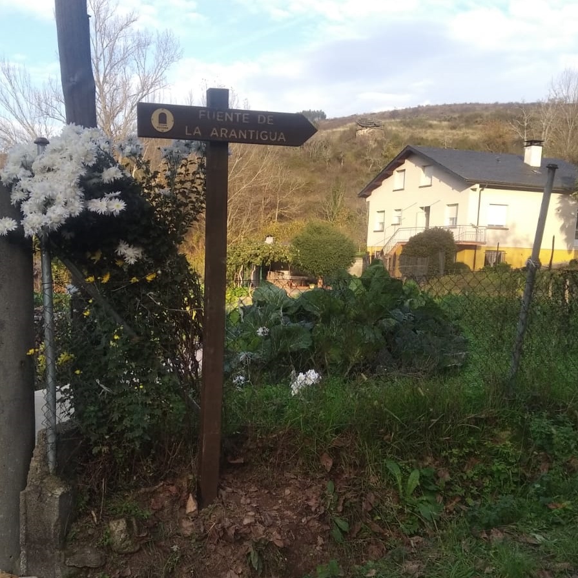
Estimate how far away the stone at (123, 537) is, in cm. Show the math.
Opposite edges: (123, 517), (123, 553)
Real size ≈ 18.5 cm
Size in the image = 553 − 517 = 36 px
Focal length ≈ 570 px
Distance = focal length × real size / size in the image = 570 × 18.5 / 36 = 292.9 cm
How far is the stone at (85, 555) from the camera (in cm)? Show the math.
Opposite edges: (66, 557), (105, 558)
Real size ≈ 20.0 cm
Size in the image = √((105 − 66)² + (558 − 557)²) = 39 px
Distance = focal length × real size / size in the image = 570 × 20.0 / 39 = 292.3 cm
